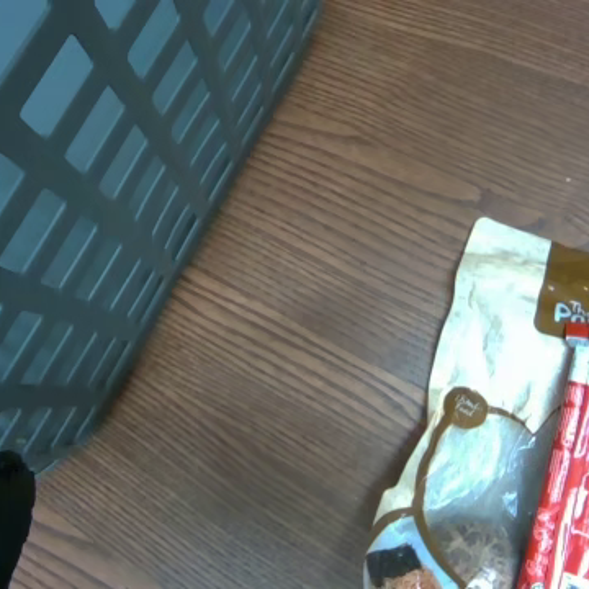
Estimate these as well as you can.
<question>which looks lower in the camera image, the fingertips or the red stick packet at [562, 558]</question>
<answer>In the camera image, the red stick packet at [562, 558] appears lower than the fingertips.</answer>
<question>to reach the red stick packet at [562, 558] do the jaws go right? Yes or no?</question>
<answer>Yes.</answer>
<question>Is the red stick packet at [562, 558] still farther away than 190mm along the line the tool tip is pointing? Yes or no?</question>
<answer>No.</answer>
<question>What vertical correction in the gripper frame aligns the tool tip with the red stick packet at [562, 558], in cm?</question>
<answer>The gripper should go 13.4cm down.</answer>
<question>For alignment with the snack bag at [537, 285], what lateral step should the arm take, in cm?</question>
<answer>Best guess: 12.8cm to the right.</answer>
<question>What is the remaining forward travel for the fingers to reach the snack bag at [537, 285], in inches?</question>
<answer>I'd say 7.6in.</answer>
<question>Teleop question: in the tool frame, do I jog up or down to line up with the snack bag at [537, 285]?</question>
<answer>Shift down.</answer>
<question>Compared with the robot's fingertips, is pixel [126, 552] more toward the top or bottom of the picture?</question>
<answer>Pixel [126, 552] is nearer the bottom of the picture than the robot's fingertips.</answer>
